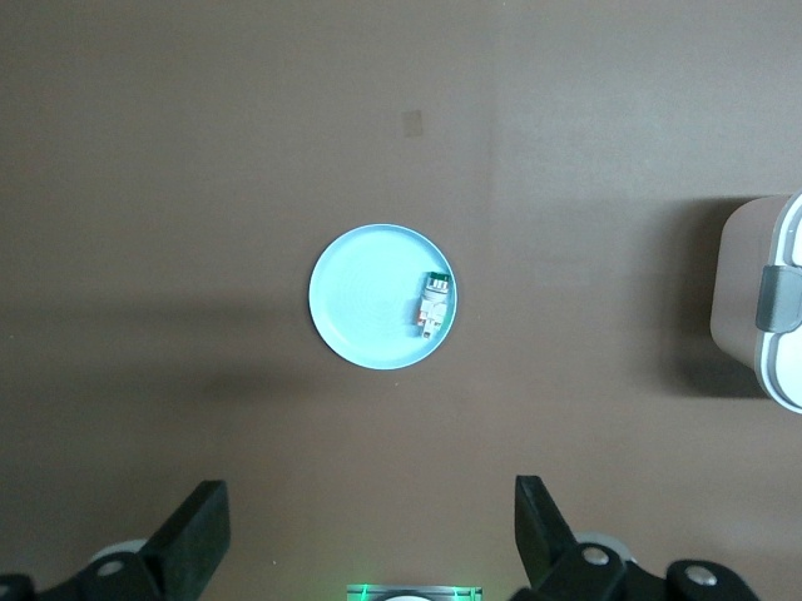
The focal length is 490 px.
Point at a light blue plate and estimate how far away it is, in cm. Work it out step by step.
Pixel: (369, 276)
Edge pixels: (310, 296), (456, 296)
Apparent span = 456 - 310 = 146 px
Real span: about 18.6 cm
Depth = focal length * real span / apparent span = 490 * 18.6 / 146 = 62.4 cm
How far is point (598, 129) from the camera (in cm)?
57.9
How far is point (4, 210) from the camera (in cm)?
62.0
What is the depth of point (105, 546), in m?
0.710
